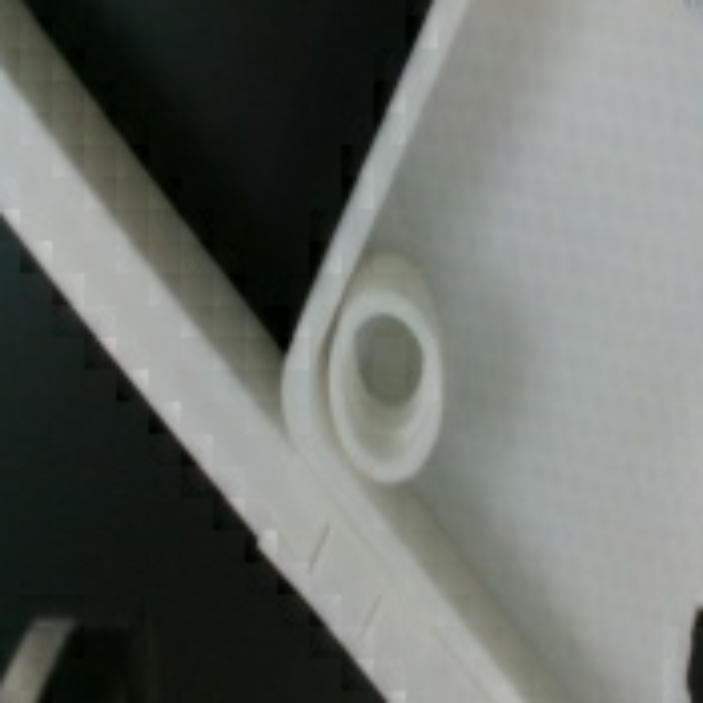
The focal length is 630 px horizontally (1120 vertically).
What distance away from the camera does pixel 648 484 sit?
0.648ft

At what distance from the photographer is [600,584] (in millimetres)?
204

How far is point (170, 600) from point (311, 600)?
0.213 ft

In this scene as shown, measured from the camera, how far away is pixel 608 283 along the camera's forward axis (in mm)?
190

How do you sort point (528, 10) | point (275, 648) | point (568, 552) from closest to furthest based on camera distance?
1. point (528, 10)
2. point (568, 552)
3. point (275, 648)

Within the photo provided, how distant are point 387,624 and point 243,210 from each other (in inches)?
3.32

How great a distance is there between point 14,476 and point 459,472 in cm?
15.4

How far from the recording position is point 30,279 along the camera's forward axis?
214mm

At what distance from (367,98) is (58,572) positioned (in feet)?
0.479

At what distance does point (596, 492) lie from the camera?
20.0 cm

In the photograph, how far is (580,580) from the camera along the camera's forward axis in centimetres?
20.5

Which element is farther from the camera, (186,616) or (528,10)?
(186,616)

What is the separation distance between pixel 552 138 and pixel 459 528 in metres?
0.075

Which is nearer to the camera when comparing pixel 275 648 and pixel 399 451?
pixel 399 451

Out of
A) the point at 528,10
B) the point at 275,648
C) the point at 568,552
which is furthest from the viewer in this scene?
the point at 275,648

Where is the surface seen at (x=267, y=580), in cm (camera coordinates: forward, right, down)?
(22.2, -2.9, 4.4)

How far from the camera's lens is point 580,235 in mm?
189

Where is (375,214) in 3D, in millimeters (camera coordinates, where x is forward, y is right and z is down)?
(175, 7, -21)

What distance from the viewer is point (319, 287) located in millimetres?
176

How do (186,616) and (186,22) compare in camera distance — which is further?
(186,616)

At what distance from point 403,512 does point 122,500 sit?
99mm

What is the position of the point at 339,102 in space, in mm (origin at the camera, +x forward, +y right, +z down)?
(190, -4, -42)

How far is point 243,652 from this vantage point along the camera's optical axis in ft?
0.749
